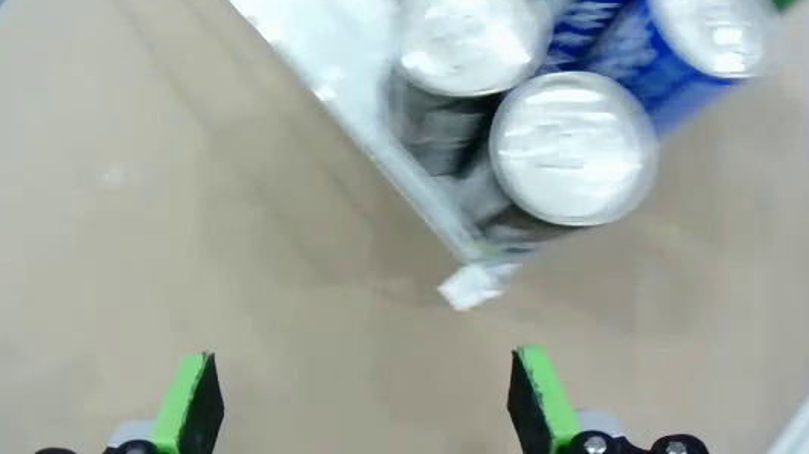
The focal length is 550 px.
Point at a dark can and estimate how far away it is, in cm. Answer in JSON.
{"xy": [474, 26], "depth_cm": 17.9}
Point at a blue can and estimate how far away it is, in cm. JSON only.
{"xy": [693, 34], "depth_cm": 15.7}
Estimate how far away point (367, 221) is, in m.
0.294
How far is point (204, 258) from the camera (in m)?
0.293
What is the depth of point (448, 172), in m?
0.267
